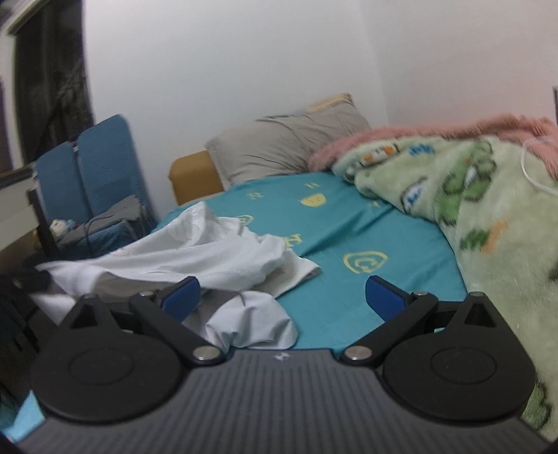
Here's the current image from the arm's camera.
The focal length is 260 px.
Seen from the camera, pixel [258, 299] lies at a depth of 26.1 cm.
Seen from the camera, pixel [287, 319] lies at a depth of 25.0 cm.
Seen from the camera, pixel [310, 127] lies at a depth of 102.0 cm.
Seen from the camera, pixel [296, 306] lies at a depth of 31.5 cm.
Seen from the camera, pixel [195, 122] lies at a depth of 115.8 cm.
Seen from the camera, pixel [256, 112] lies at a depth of 116.2 cm.
